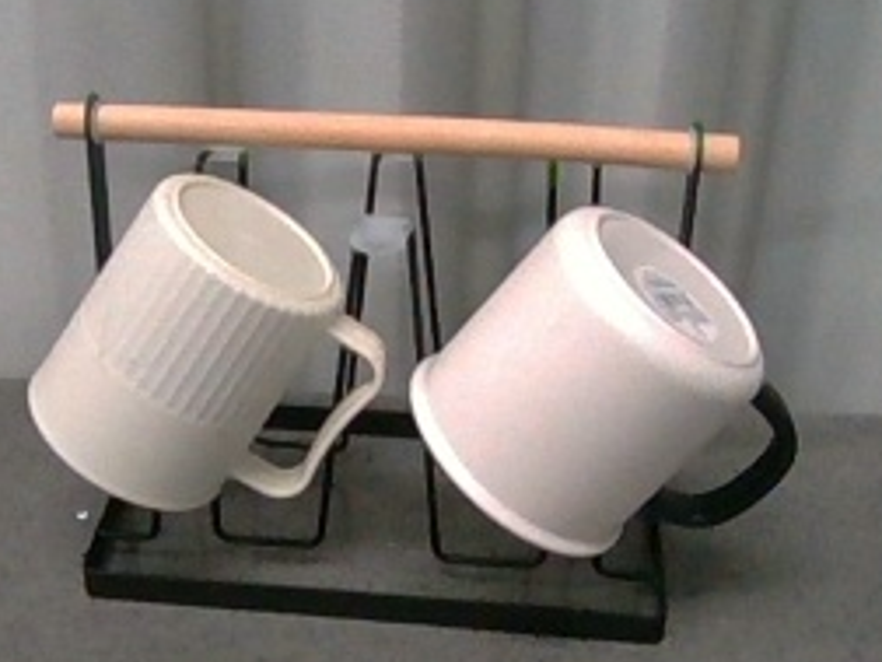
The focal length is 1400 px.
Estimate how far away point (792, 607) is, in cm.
54.9
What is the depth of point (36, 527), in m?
0.594
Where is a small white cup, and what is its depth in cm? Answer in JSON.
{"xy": [610, 355], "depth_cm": 43.9}
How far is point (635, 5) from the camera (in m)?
0.598
